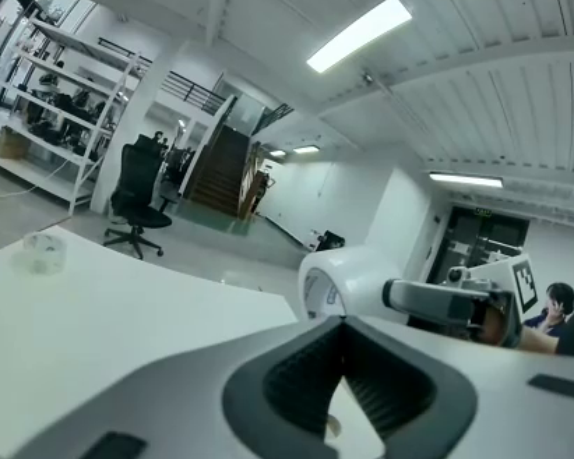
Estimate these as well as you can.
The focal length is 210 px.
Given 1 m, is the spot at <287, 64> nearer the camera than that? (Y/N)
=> N
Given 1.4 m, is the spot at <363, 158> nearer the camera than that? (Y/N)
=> N
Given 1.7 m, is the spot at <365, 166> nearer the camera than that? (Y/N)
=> N
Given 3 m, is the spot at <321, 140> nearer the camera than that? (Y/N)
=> N
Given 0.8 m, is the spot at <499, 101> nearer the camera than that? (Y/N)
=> N
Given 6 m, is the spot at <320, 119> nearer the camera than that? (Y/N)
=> Y
